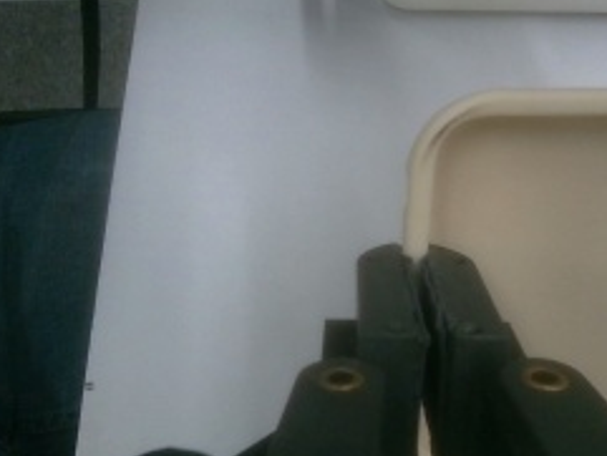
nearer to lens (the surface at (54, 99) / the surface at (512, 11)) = The surface at (512, 11).
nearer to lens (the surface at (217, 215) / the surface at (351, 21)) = The surface at (217, 215).
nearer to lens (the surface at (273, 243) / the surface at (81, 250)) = The surface at (273, 243).
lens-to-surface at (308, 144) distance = 24.2 cm.
